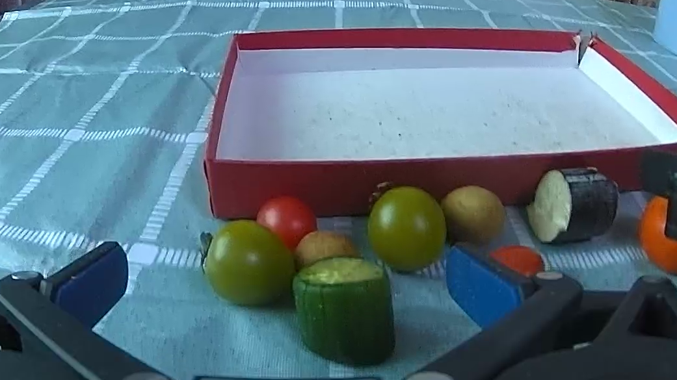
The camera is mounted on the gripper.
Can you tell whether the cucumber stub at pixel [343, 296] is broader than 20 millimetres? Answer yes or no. Yes
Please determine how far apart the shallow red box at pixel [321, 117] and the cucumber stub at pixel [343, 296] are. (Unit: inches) 7.2 inches
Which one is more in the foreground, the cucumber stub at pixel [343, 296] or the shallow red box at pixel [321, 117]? The cucumber stub
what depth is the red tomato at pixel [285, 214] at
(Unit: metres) 0.208 metres
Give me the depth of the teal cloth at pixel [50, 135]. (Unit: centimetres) 30.9 centimetres
